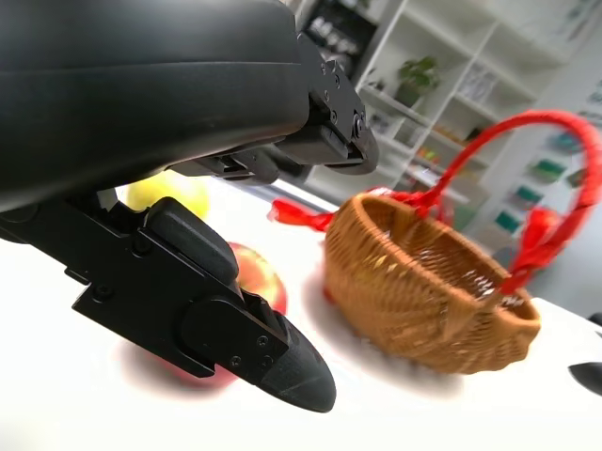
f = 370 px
Input: Need depth of point (47, 367) from the camera. [m] Just the number.
Output: 0.17
Input: Measure the straight-line distance from point (352, 265) to point (453, 73). [m] Just the number.
Output: 4.02
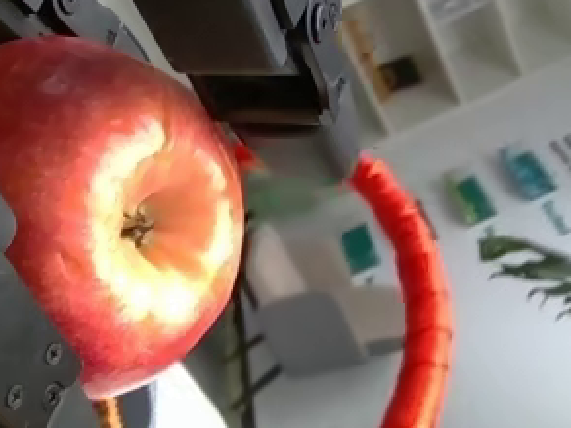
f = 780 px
Input: Need depth of point (98, 290) from the camera. [m] Just the number.
Output: 0.13
Input: Measure the straight-line distance from point (370, 106) to the apple @ (106, 202). [m] Just the number.
Output: 4.24
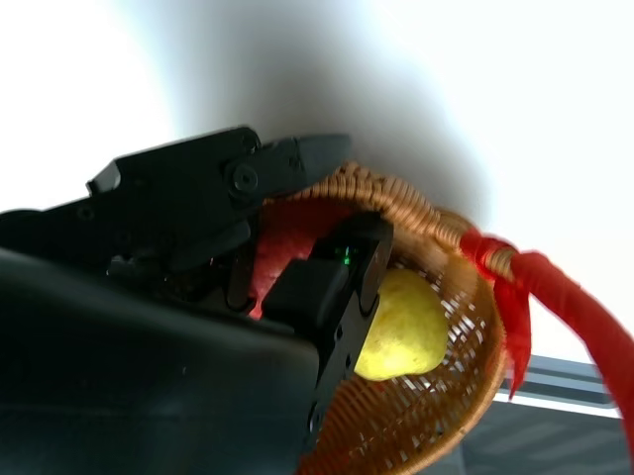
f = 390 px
Input: Need depth of point (561, 35) from the camera. [m] Just the number.
Output: 0.16
Input: Measure the straight-line distance from point (613, 140) to point (136, 231). [m] Just the number.
Output: 0.23
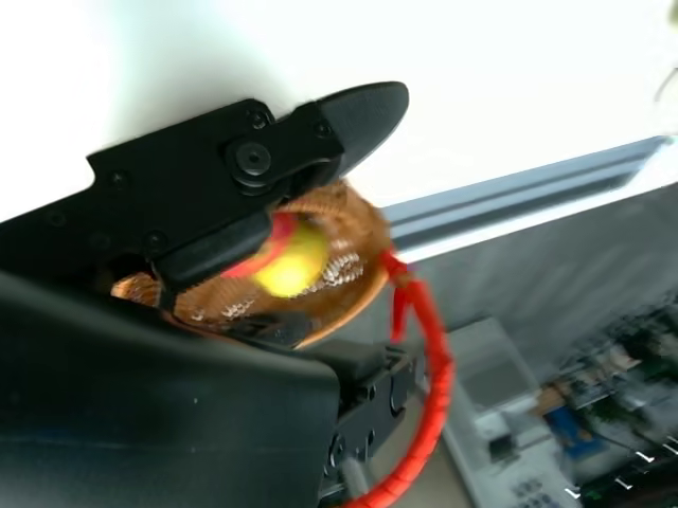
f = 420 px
Input: Need depth of point (412, 75) from the camera. [m] Just the number.
Output: 0.29
Input: Measure the straight-line distance from point (534, 428) to point (516, 397). [m] Just the number.
Output: 0.65
